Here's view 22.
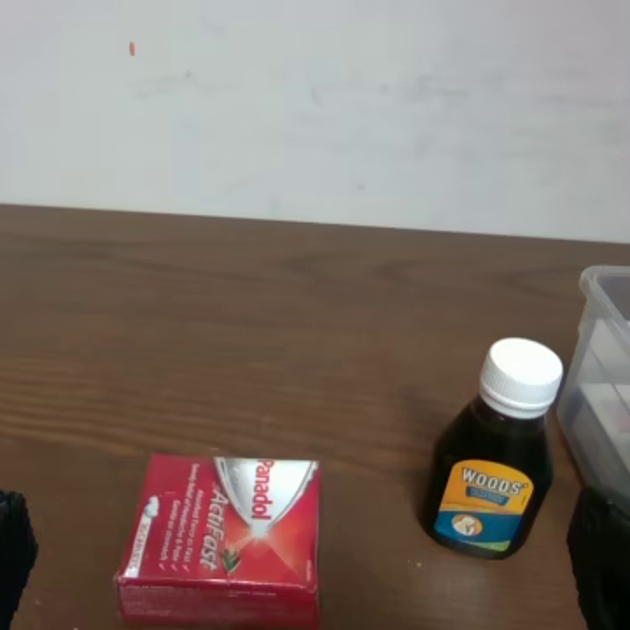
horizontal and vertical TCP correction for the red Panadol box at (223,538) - left by 3 cm and down by 12 cm
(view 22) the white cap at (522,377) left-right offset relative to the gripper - right by 9 cm
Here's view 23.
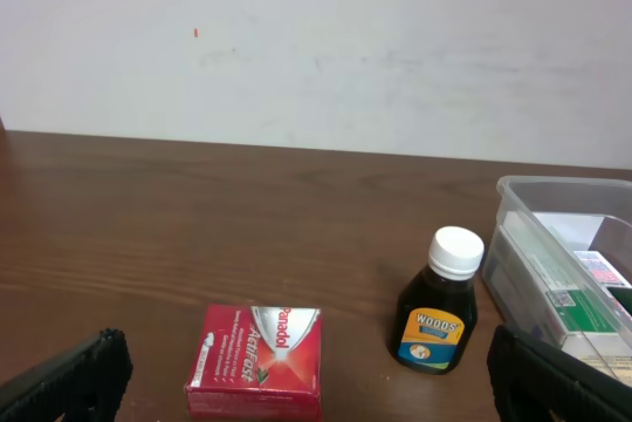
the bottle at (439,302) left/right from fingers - right by 9 cm
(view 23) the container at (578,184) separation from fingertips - 35 cm
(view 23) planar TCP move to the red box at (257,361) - left by 3 cm and down by 12 cm
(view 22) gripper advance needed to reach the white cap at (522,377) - 12 cm
